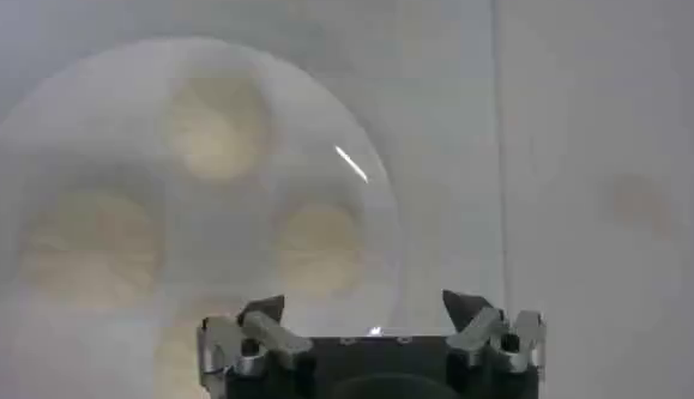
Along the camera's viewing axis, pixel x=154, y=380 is 27.1cm out.
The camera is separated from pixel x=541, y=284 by 41.0cm.
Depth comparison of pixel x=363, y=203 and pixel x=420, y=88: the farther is pixel x=420, y=88.
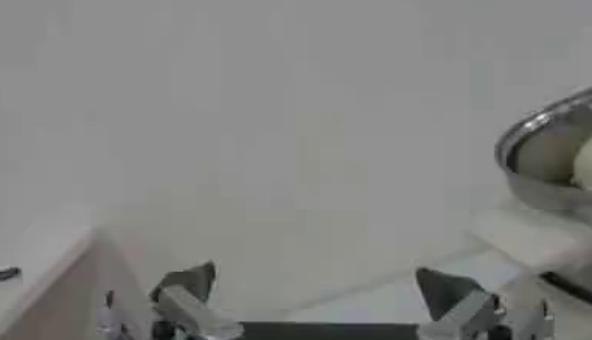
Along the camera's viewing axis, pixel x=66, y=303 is 73.6cm out.
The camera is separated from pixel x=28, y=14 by 64.1cm.
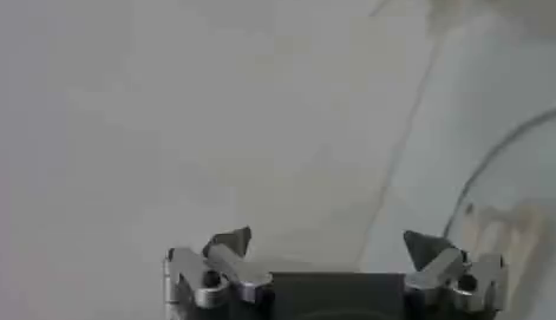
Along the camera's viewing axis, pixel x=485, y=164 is 41.5cm out.
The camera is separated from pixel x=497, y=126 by 41.0cm.
